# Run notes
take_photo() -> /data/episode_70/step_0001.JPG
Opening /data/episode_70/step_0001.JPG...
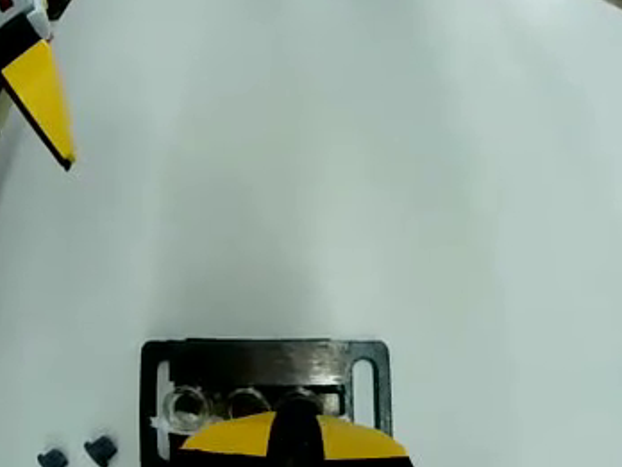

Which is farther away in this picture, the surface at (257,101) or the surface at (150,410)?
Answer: the surface at (257,101)
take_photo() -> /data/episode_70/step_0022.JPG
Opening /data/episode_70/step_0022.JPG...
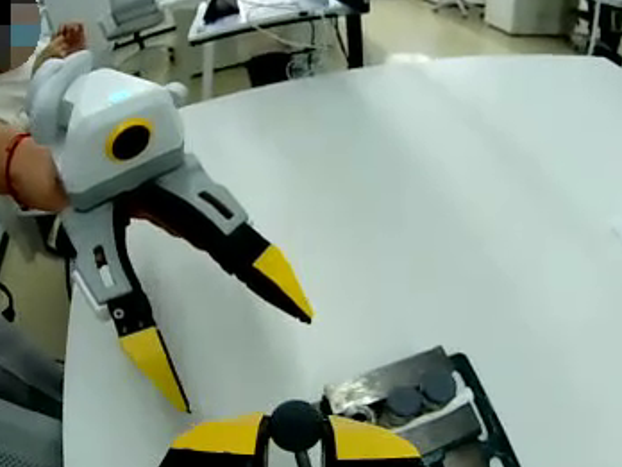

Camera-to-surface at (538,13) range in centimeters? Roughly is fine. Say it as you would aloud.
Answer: two hundred seventy-three centimetres
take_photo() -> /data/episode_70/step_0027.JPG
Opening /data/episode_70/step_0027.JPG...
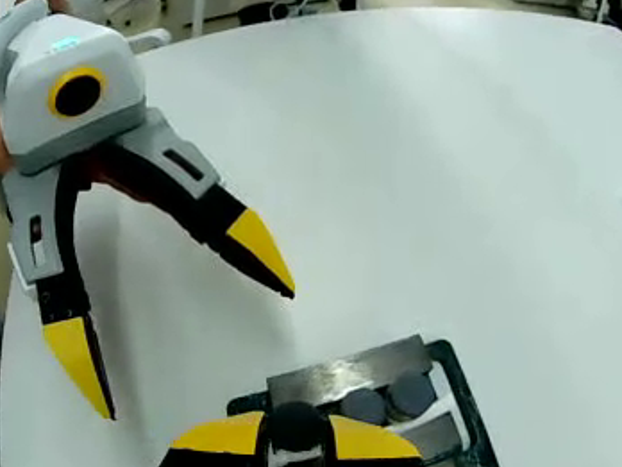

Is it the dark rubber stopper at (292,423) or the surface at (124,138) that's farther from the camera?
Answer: the surface at (124,138)
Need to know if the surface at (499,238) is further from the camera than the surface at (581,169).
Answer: no
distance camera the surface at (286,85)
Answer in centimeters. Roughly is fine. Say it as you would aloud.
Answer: forty centimetres
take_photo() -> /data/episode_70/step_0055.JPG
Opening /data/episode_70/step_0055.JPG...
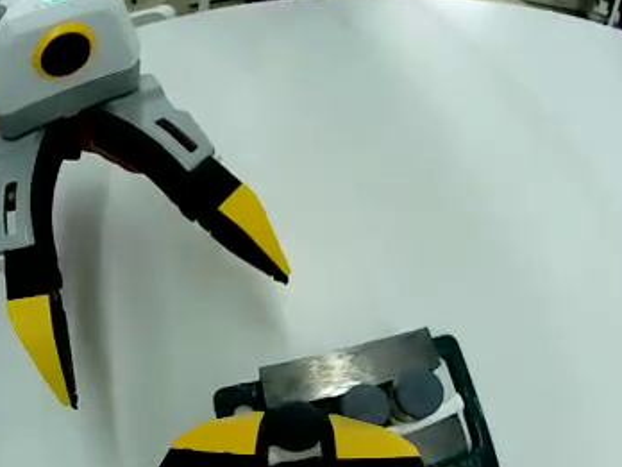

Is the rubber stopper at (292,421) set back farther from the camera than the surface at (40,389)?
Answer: no
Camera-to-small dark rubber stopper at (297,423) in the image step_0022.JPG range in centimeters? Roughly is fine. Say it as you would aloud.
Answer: twelve centimetres
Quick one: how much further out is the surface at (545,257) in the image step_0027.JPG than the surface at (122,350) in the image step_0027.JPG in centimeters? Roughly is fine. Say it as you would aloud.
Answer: three centimetres
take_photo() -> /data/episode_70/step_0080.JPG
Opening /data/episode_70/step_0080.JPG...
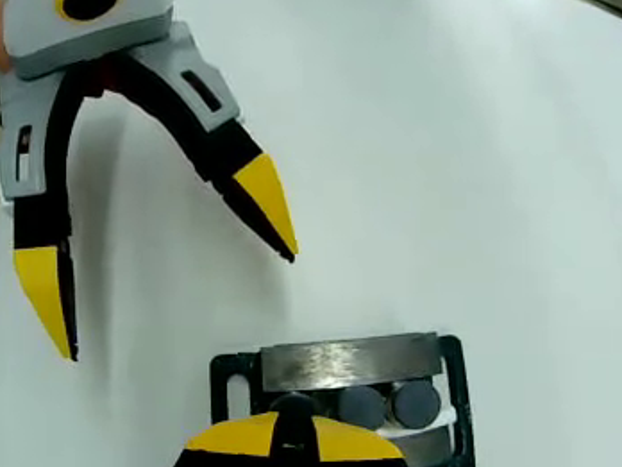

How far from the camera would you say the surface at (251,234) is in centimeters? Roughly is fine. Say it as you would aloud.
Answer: twenty-three centimetres
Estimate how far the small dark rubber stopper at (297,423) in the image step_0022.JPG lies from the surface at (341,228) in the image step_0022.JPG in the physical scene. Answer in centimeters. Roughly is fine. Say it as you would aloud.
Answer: twenty-six centimetres
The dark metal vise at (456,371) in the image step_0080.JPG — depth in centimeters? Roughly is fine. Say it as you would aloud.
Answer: nineteen centimetres
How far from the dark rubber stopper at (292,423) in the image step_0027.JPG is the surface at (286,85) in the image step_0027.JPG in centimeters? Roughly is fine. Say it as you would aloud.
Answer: thirty-six centimetres
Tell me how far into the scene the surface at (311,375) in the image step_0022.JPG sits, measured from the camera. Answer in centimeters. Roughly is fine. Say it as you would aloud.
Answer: twenty-six centimetres
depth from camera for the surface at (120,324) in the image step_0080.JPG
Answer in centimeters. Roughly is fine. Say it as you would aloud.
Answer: twenty centimetres
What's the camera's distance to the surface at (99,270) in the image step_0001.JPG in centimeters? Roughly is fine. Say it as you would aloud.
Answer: twenty-one centimetres
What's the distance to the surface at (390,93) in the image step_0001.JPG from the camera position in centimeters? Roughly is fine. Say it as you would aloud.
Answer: twenty-eight centimetres
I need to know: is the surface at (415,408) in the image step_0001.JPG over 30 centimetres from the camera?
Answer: no
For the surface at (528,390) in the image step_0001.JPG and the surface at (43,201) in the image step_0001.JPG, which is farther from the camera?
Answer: the surface at (43,201) in the image step_0001.JPG
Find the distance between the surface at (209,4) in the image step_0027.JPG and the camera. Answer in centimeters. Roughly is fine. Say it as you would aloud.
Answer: two hundred twenty-three centimetres
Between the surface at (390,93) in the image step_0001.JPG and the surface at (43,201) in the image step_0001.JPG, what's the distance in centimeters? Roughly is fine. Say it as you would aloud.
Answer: twenty-eight centimetres
